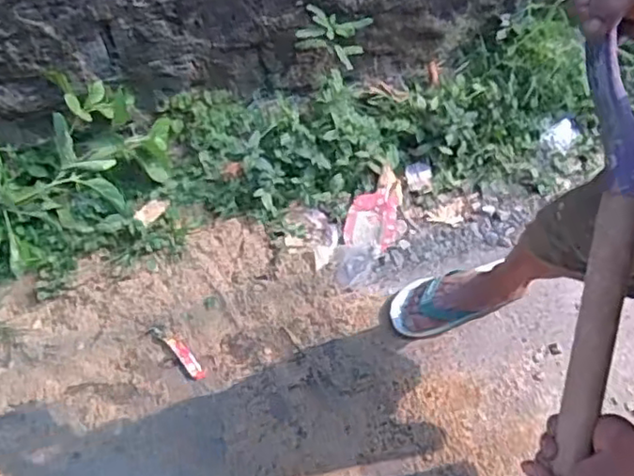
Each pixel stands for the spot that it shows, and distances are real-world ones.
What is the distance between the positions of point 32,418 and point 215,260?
0.437m

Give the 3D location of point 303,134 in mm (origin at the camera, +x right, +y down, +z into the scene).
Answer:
(-28, -217, 1339)

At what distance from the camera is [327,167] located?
4.365ft

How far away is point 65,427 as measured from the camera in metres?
1.112

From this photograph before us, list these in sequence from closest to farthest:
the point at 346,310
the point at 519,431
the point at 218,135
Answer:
the point at 519,431 < the point at 346,310 < the point at 218,135

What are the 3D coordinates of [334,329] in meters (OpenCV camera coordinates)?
(0.033, 0.171, 1.188)

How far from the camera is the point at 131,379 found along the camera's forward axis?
1.168m

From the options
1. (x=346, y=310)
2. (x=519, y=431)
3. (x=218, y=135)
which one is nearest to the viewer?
(x=519, y=431)

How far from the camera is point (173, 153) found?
1.346 m

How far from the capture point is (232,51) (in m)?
1.287

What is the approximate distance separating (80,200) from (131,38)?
1.106ft

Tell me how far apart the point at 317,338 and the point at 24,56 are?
28.96 inches

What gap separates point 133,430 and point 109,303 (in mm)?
270

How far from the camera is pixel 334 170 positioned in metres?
1.331

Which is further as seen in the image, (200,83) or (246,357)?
(200,83)

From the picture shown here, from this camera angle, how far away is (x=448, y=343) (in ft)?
3.850

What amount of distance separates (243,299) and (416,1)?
70.9 cm

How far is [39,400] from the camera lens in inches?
45.35

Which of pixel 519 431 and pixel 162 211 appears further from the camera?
pixel 162 211

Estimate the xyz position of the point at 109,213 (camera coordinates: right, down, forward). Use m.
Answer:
(-0.417, -0.050, 1.279)

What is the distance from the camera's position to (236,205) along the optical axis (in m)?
1.328

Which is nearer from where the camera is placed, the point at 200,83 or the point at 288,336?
the point at 288,336

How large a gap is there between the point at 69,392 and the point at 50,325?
15.0 cm
